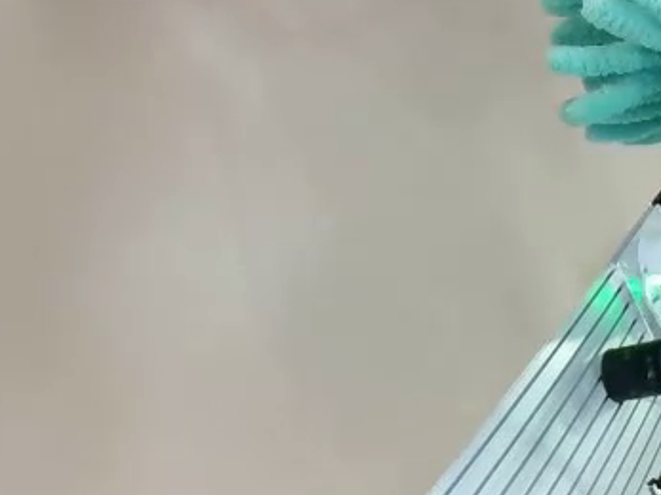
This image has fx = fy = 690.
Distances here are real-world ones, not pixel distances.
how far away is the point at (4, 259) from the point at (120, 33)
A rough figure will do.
about 190 mm
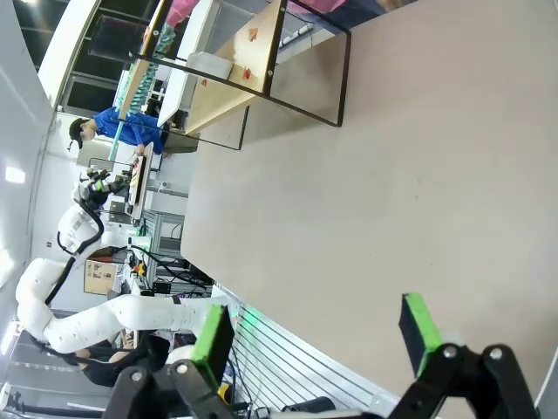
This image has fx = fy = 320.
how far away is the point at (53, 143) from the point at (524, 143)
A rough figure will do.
about 5400 mm
